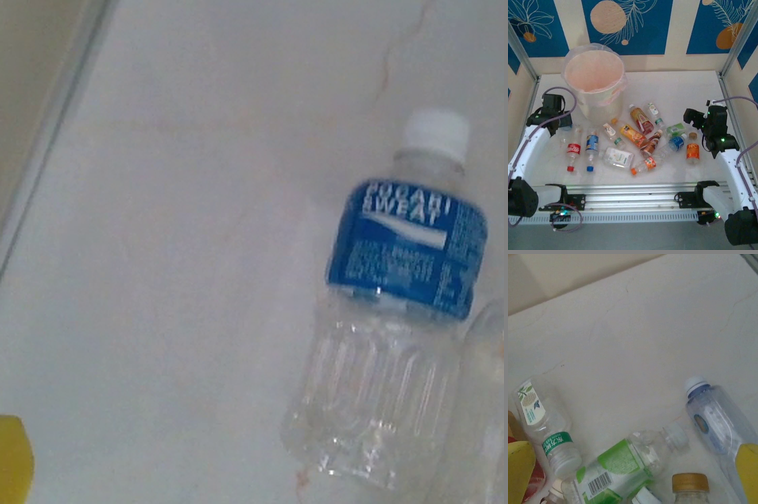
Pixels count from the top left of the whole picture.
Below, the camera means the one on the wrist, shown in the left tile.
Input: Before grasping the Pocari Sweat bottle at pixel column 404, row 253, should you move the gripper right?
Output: Yep.
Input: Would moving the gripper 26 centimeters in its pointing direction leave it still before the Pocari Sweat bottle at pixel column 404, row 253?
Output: Nope.
